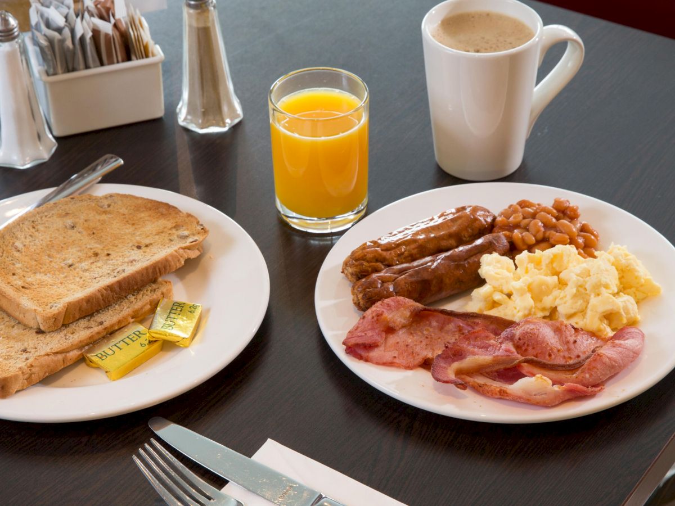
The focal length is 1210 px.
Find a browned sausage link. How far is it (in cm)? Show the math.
Position in the image: (430, 274)
Edges: (353, 299), (508, 248)
Size in the image = √((508 − 353)² + (299 − 248)²) = 163 px
Physical size ≈ 9.7 cm
Distance = focal length × physical size / size in the image = 1210 × 9.7 / 163 = 72.0 cm
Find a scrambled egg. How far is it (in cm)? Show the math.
Position in the image: (566, 287)
Edges: (473, 290), (660, 290)
Size in the image = 660 − 473 = 187 px
Physical size ≈ 10.6 cm
Distance = focal length × physical size / size in the image = 1210 × 10.6 / 187 = 68.6 cm
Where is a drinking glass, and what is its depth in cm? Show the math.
Position in the image: (320, 148)
Edges: (317, 68), (323, 231)
Size in the image = √((323 − 317)² + (231 − 68)²) = 163 px
Physical size ≈ 10.5 cm
Distance = focal length × physical size / size in the image = 1210 × 10.5 / 163 = 77.9 cm
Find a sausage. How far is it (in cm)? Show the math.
Position in the image: (419, 240)
Edges: (342, 269), (492, 213)
Size in the image = √((492 − 342)² + (269 − 213)²) = 160 px
Physical size ≈ 9.8 cm
Distance = focal length × physical size / size in the image = 1210 × 9.8 / 160 = 74.1 cm
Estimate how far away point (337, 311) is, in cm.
71.2
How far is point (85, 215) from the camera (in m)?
0.788
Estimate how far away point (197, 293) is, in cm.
74.2
